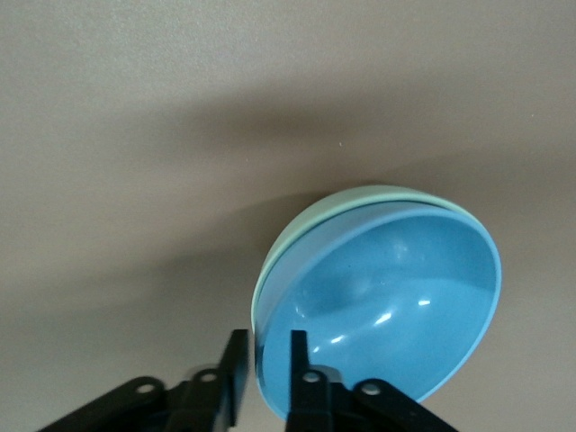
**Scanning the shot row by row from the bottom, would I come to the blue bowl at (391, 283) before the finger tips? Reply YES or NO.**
NO

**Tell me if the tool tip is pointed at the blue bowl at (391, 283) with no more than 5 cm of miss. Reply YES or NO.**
NO

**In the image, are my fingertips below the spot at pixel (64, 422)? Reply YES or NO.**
NO

